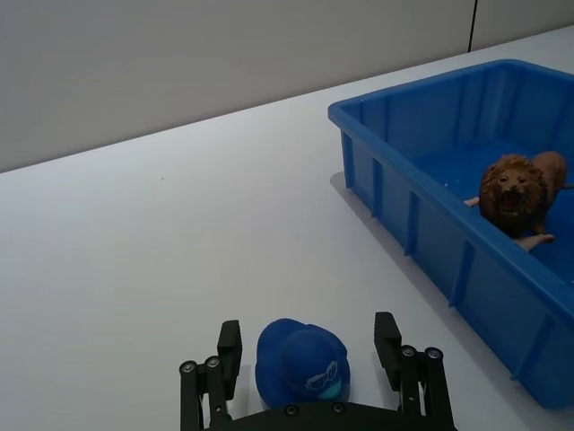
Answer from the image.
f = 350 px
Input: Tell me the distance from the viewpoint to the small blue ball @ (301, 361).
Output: 13.8 centimetres
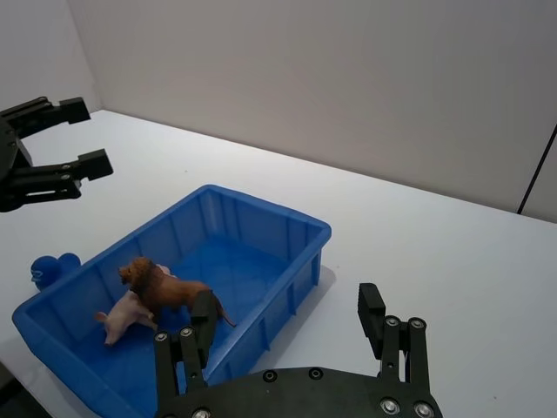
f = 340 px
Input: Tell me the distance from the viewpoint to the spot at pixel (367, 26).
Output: 45.3 centimetres
